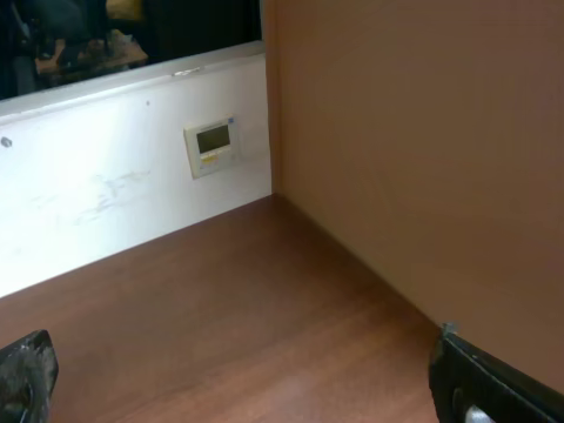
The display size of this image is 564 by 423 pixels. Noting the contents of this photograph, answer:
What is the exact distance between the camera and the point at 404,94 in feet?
1.973

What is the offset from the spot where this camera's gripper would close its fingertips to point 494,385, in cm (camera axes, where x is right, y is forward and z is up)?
(4.9, -1.9, 0.2)

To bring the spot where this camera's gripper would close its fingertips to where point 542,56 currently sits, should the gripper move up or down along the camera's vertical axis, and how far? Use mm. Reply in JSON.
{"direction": "up", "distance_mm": 198}

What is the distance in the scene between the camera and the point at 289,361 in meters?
0.659

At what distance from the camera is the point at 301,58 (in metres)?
0.792

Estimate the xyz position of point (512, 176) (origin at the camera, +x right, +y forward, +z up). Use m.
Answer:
(0.284, 0.501, 0.043)

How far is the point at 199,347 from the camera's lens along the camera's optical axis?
682 millimetres

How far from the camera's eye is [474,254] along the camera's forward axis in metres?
0.593

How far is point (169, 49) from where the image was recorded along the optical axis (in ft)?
2.650

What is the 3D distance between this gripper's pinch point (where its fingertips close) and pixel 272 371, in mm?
596

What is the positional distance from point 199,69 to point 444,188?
21.13 inches

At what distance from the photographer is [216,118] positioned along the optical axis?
873mm

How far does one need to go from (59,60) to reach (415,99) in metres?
0.654

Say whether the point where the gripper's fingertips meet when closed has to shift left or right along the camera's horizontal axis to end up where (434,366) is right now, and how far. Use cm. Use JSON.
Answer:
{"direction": "right", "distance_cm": 4.7}

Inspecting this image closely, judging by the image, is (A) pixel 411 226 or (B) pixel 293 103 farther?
(B) pixel 293 103

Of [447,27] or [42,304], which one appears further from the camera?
[42,304]

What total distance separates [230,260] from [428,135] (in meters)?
0.490

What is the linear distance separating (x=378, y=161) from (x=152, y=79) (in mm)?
477

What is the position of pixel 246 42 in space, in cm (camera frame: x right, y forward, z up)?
(-8.6, 89.6, 39.9)

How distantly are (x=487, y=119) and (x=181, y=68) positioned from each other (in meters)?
0.585

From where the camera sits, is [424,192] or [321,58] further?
[321,58]

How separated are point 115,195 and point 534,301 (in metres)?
0.778

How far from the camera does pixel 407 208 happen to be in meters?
0.681

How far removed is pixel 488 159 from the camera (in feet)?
1.713

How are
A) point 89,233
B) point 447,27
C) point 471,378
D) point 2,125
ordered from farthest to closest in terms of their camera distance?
point 89,233, point 2,125, point 447,27, point 471,378

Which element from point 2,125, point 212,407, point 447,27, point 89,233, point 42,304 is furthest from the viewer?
point 89,233

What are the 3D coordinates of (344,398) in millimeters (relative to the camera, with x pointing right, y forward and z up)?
(96, 606, -293)
